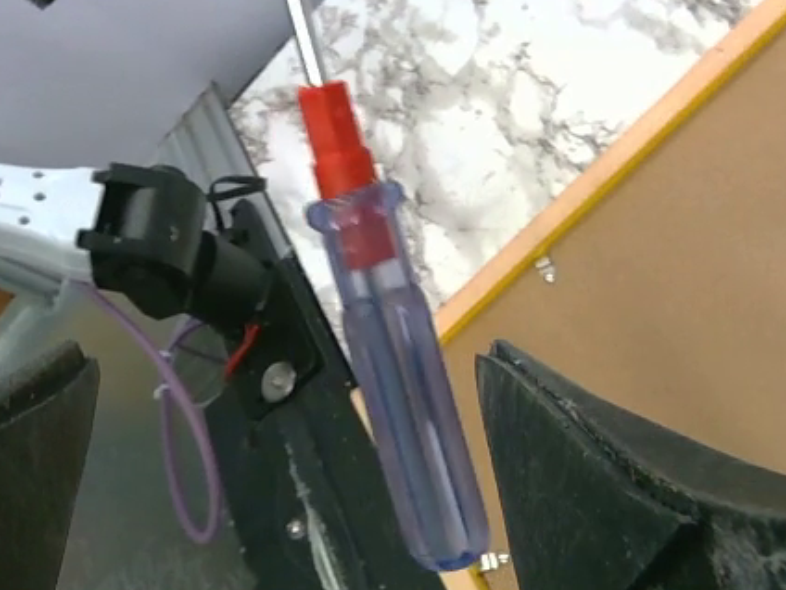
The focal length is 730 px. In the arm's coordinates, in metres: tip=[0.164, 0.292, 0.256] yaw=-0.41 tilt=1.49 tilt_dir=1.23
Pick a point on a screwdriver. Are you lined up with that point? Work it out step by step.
Screwdriver: at (399, 368)
Going straight down, the gripper lands at: (678, 552)
Error right in the picture ≈ 0.020 m (measured parallel to the ground, though from here the point appears left of the landing spot)
Error up in the picture ≈ -0.004 m
Picture right, in the arm's axes = (cos(yaw), sin(yaw)) = (cos(-0.41), sin(-0.41)) = (0.917, -0.399)
Picture up, in the arm's axes = (-sin(yaw), cos(yaw)) = (0.399, 0.917)
Move = error right · picture right + error up · picture up = 0.020 · (0.917, -0.399) + (-0.004) · (0.399, 0.917) = (0.017, -0.012) m
New position = tip + move = (0.164, 0.292) + (0.017, -0.012) = (0.181, 0.280) m
Distance to move = √(0.017² + (-0.012)²) = 0.021 m
Lined up (within 0.02 m)? 0.021 ≥ 0.02, so no
